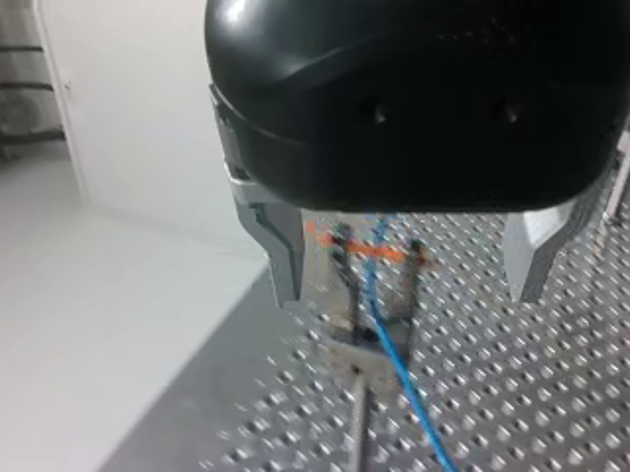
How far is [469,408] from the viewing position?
352 mm

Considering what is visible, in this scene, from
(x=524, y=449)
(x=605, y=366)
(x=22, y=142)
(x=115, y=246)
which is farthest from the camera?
(x=22, y=142)

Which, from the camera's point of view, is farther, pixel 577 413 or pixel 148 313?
pixel 148 313

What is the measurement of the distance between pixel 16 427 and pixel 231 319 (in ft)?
3.28

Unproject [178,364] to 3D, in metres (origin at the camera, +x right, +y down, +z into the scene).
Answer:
(-0.299, 0.283, 1.336)

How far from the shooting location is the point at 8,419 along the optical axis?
122.0cm

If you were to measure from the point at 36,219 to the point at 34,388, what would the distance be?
2.155 ft

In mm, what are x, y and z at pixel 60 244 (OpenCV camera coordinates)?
(-687, 25, 1684)

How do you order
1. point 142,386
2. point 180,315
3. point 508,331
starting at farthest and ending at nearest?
1. point 180,315
2. point 142,386
3. point 508,331

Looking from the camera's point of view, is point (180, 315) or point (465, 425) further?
point (180, 315)

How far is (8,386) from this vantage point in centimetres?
128.4

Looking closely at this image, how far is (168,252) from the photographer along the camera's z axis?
166.7cm

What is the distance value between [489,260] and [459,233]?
0.139 ft

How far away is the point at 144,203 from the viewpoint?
1718mm

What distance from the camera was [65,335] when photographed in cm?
140.2

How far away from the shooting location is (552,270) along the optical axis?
0.47m

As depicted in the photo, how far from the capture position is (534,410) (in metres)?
0.35

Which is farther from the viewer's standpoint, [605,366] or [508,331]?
[508,331]

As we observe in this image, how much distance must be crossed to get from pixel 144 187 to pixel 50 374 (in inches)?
22.63

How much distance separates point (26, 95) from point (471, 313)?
192.6 centimetres

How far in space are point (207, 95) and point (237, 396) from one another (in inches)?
46.02

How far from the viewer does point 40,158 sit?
208.9 centimetres

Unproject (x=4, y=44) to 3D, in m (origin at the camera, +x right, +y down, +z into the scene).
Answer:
(-0.908, -0.564, 1.852)
